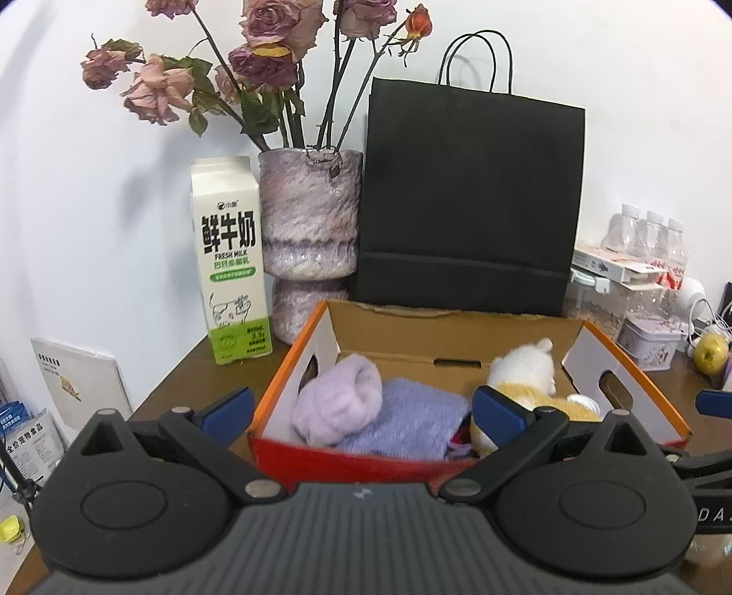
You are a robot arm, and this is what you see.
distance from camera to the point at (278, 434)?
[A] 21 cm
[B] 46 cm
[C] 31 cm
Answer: [A] 21 cm
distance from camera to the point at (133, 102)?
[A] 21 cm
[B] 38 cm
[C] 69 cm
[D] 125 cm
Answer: [A] 21 cm
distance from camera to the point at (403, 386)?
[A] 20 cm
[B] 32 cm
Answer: [B] 32 cm
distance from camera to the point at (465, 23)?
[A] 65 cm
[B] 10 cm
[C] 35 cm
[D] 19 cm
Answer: [C] 35 cm
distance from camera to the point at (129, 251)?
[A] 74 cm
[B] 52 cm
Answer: [B] 52 cm
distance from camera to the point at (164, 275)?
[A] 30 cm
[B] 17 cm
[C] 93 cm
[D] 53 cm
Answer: [D] 53 cm
